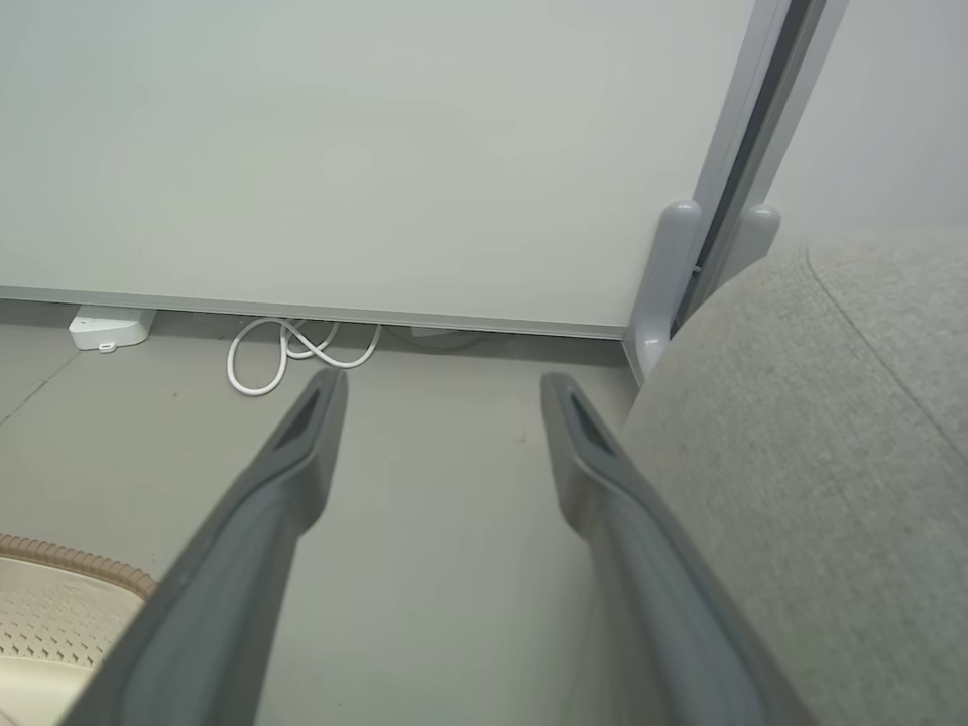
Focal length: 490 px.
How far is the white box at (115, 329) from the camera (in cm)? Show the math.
True size ≈ 10.2 cm
Endpoints: (69, 327), (149, 332)
Size in pixels = √((149 - 69)² + (332 - 327)²) = 80 px
Depth = focal length × true size / size in pixels = 490 × 10.2 / 80 = 62.5 cm
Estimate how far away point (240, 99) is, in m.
0.47
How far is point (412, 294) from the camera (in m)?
0.60
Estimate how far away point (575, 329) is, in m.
0.62
